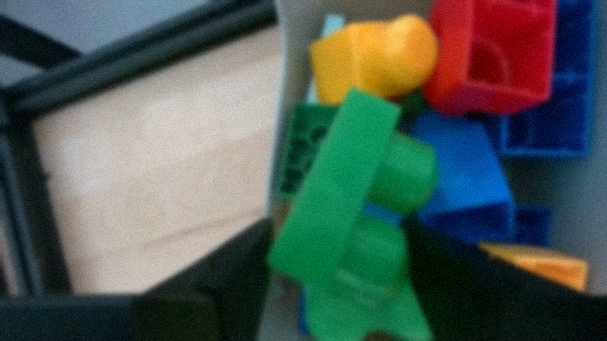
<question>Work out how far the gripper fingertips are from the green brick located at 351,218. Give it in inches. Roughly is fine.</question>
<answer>Distance from the claw tips to the green brick located at 351,218 is estimated at 1in.</answer>
